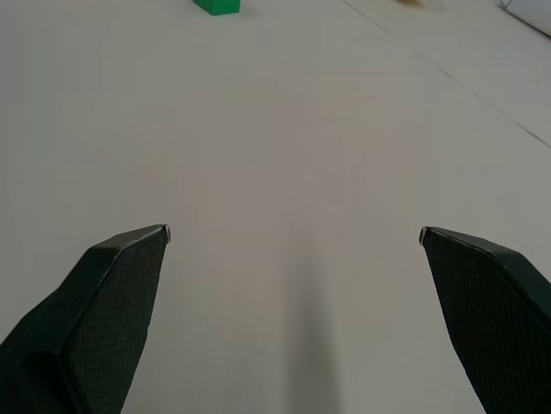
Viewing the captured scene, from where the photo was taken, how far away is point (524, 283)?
0.208 ft

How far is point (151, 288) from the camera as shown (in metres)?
0.087

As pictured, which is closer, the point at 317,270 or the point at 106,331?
the point at 106,331

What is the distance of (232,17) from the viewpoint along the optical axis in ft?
1.105

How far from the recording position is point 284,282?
6.21 inches

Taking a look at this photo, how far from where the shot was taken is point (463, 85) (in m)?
0.339

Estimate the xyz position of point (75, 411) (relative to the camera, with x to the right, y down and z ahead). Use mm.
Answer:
(-32, 33, 56)

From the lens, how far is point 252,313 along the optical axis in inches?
5.70

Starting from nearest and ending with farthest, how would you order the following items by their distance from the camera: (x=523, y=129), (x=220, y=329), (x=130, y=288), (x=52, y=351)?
(x=52, y=351) < (x=130, y=288) < (x=220, y=329) < (x=523, y=129)

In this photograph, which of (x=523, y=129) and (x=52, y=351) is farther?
(x=523, y=129)

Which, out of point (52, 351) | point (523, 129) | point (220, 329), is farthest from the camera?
point (523, 129)

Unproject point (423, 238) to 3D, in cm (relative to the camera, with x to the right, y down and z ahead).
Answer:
(4.1, 0.9, 10.1)

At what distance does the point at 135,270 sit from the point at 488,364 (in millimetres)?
74

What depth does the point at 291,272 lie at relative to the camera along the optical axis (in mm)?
162

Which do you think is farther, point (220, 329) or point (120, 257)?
point (220, 329)

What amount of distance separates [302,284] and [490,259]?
0.097 m

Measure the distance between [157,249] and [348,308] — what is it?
9.5 centimetres

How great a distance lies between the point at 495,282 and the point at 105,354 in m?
0.073

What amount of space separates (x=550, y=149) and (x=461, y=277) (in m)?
0.292

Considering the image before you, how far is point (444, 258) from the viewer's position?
0.288 ft

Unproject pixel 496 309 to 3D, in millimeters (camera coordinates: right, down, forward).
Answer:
(42, 19, 68)

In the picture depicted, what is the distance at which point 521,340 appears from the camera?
0.061 metres

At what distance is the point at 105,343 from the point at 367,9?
1.543 ft
